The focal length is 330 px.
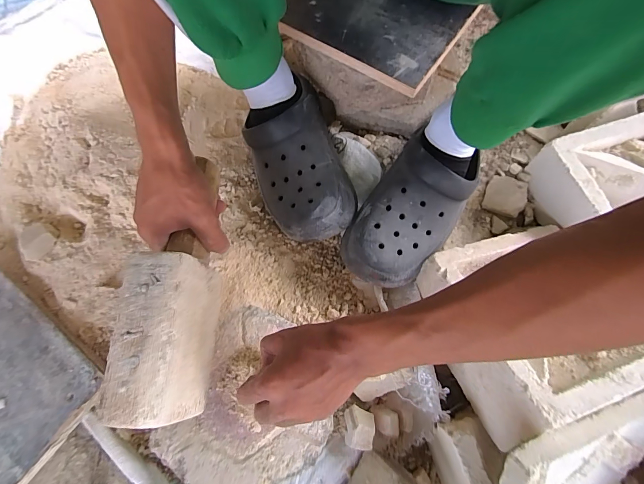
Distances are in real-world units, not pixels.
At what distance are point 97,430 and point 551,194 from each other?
2.084ft

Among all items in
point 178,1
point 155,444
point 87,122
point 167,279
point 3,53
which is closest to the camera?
point 178,1

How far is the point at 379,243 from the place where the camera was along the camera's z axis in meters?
0.39

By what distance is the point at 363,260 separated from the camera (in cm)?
38.2

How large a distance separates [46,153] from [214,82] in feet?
0.85

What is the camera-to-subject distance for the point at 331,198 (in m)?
0.39

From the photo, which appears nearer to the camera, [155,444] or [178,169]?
[178,169]

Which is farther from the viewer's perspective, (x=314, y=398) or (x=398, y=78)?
(x=398, y=78)

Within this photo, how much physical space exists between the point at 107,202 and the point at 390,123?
0.40 meters

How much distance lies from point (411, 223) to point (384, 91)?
183mm

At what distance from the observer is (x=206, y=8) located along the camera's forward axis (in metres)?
0.24

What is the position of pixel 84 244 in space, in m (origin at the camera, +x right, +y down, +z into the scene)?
(-0.302, 0.003, 0.417)

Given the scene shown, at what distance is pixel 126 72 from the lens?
0.922 ft

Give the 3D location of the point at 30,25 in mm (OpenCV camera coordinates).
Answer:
(-443, -328, 501)

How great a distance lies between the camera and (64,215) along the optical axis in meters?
0.44

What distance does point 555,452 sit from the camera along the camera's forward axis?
27.8 cm

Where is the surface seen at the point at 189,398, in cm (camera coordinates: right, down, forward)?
(-11.9, 14.0, 29.5)

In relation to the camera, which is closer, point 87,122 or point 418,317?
point 418,317

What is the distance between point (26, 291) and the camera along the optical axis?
1.313ft

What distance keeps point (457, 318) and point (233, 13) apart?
283mm

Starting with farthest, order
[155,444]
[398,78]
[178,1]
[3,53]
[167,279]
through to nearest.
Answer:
[3,53], [398,78], [155,444], [167,279], [178,1]

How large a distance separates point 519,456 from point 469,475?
0.262 ft

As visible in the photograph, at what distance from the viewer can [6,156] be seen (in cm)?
46.8
